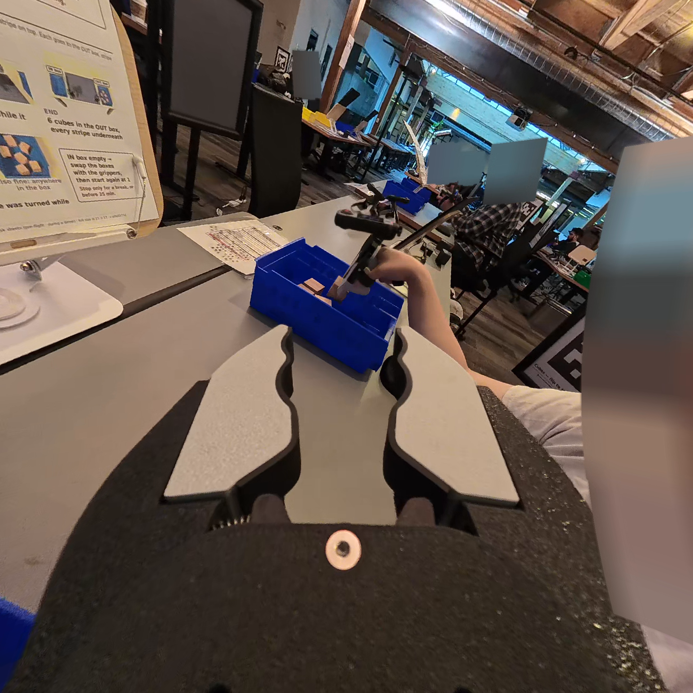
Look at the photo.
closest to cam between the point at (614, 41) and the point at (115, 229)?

The point at (115, 229)

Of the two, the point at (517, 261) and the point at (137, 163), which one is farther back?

The point at (517, 261)

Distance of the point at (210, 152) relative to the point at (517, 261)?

350.8 cm

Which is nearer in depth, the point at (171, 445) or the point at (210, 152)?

The point at (171, 445)

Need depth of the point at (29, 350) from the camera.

33.3 cm

